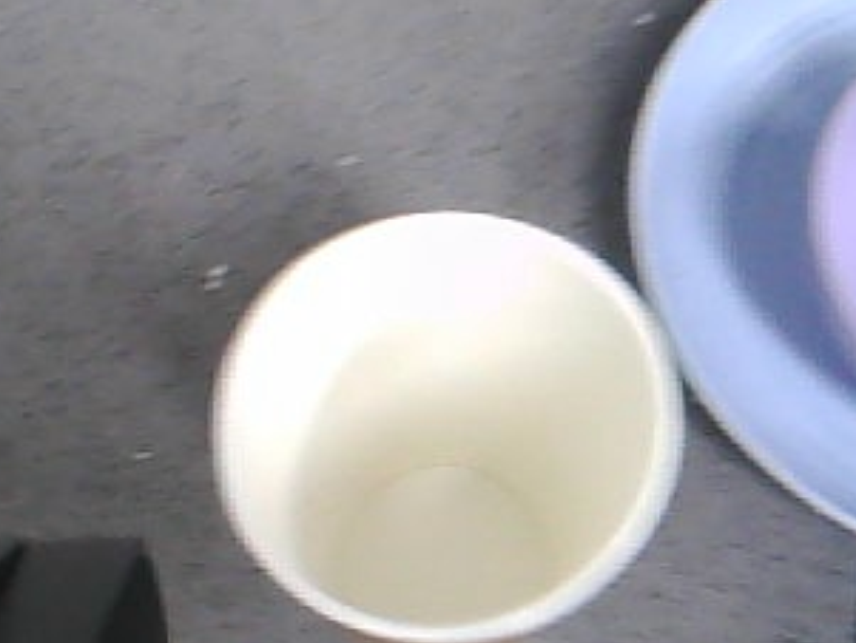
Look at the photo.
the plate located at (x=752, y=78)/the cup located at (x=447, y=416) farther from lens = the plate
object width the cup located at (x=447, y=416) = 0.092 m
